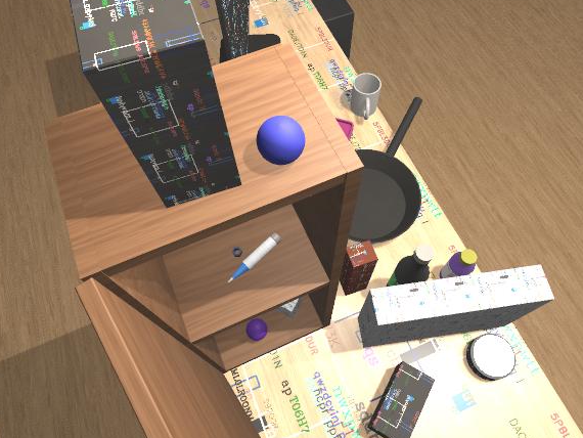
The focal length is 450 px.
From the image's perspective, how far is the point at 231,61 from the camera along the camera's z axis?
430 mm

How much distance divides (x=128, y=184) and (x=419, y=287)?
52.4 centimetres

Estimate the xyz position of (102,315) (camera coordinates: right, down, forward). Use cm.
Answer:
(-13.6, 7.0, 32.8)

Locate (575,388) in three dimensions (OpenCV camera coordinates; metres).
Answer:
(1.038, 0.619, 1.633)

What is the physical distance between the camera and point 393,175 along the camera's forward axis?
106.0 centimetres

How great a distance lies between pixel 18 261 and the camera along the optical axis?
1915 millimetres

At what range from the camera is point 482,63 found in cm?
231.5

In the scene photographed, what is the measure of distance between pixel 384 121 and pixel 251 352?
65.4 cm

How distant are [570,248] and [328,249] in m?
1.72

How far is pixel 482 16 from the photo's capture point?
246.2cm

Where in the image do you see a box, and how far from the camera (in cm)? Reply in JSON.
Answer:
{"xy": [358, 267], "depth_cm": 79.8}

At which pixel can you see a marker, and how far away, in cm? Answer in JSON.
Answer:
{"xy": [257, 255], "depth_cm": 64.5}

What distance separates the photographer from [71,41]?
97.07 inches

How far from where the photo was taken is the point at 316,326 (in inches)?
35.78

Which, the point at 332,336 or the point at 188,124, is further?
the point at 332,336

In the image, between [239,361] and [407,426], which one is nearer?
[407,426]

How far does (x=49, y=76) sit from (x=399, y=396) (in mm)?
2385

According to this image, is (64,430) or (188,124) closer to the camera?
(188,124)

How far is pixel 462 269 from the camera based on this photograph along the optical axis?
0.87 m
